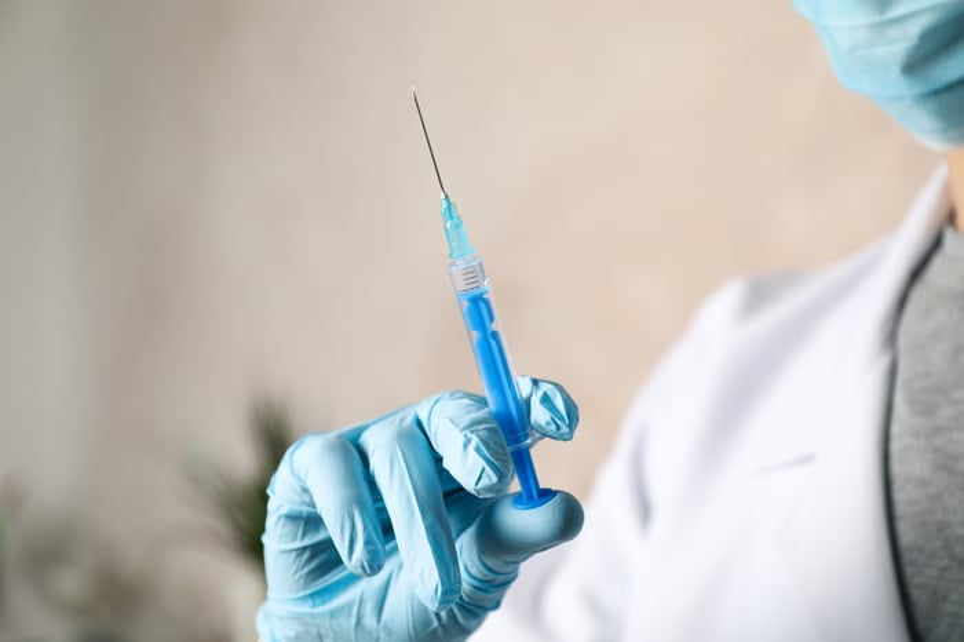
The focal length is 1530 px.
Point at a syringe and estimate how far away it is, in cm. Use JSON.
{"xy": [486, 343], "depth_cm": 46.1}
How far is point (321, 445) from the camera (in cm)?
48.5
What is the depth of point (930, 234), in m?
0.654
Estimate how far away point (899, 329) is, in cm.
64.0
